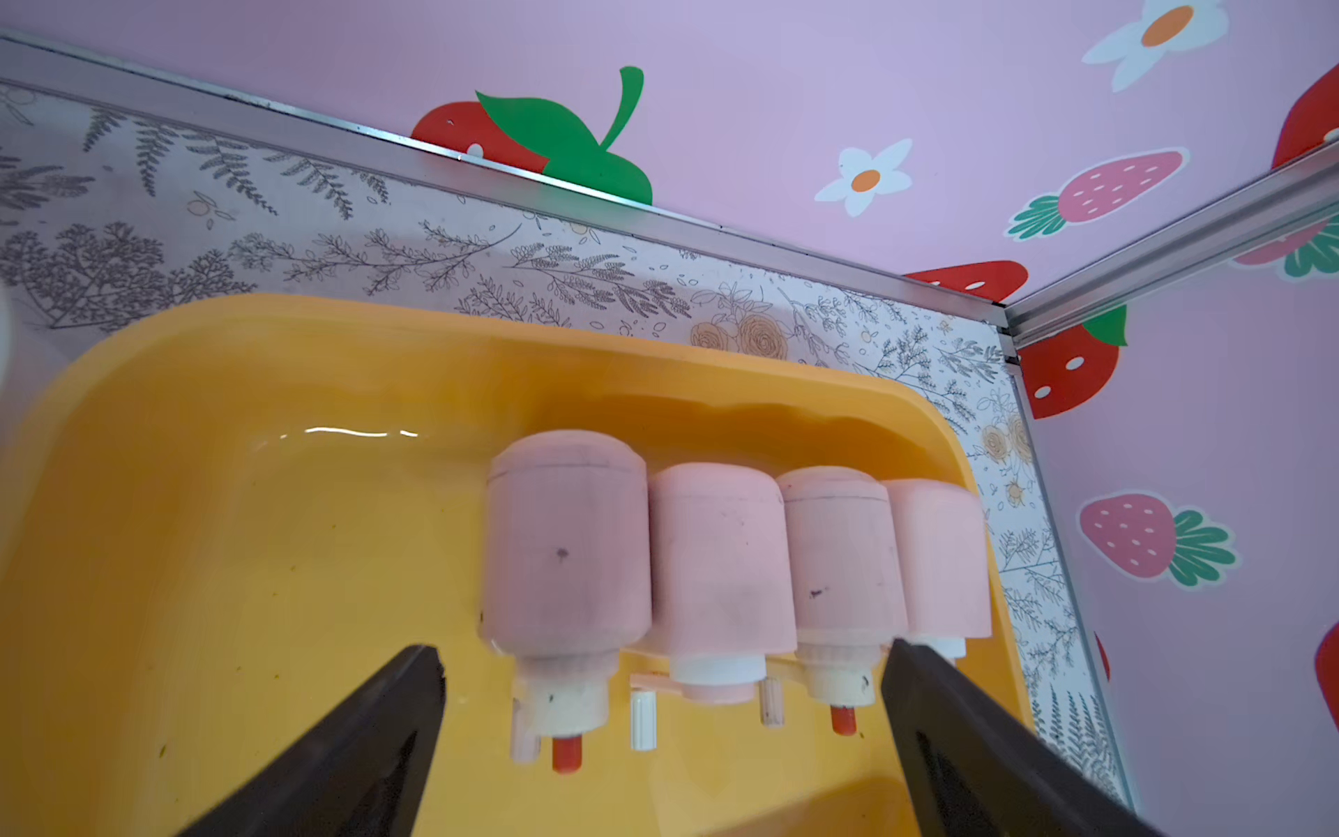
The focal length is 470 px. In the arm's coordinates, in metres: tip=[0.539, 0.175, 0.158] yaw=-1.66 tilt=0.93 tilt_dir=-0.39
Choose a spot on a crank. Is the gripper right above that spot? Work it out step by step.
Crank: pixel (644, 720)
Going straight down, the gripper lands at: (597, 661)
Error right in the picture ≈ 0.038 m
Error up in the picture ≈ -0.024 m
Picture right, in the arm's axes = (cos(yaw), sin(yaw)) = (cos(-1.66), sin(-1.66)) = (-0.089, -0.996)
Picture up, in the arm's axes = (-sin(yaw), cos(yaw)) = (0.996, -0.089)
Move = error right · picture right + error up · picture up = 0.038 · (-0.089, -0.996) + (-0.024) · (0.996, -0.089) = (-0.027, -0.036) m
Goal = tip + move = (0.539, 0.175) + (-0.027, -0.036) = (0.512, 0.139) m
Distance to move = √((-0.027)² + (-0.036)²) = 0.045 m
Lined up (within 0.02 m)? 0.045 ≥ 0.02, so no
